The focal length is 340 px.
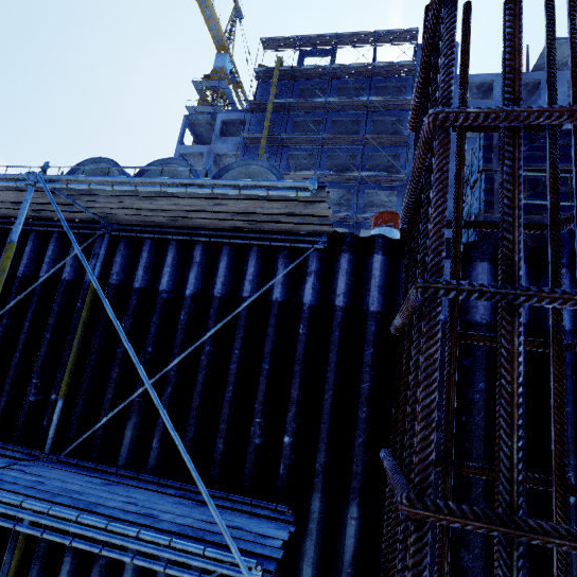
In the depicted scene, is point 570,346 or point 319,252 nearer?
point 570,346

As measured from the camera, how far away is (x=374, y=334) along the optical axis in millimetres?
4950

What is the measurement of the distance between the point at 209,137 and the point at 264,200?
41734 millimetres

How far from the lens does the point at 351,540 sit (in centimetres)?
423

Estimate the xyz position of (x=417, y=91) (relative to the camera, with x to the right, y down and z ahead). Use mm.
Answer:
(437, -663, 1178)

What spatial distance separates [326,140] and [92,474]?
33.8m

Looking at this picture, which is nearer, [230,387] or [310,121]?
[230,387]

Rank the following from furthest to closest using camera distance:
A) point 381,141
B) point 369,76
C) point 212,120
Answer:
point 212,120 → point 369,76 → point 381,141

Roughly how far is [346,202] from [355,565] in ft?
112

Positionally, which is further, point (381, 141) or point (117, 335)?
point (381, 141)

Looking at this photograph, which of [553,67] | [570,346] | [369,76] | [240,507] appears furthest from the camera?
[369,76]

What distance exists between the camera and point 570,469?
401 centimetres

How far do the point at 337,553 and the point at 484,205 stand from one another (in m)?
6.03

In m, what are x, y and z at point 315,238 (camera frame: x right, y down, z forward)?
(0.43, -0.79, 5.40)

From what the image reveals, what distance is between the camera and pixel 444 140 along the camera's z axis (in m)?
0.77

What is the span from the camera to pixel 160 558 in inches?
181

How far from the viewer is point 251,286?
5.54 meters

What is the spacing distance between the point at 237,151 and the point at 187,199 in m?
31.7

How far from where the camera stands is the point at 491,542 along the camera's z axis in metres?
4.05

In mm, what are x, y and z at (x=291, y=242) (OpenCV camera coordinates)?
(48, -728, 5466)

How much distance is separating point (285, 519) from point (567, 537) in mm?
4419

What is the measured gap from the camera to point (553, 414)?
95 centimetres

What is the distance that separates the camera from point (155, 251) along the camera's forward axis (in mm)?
6170
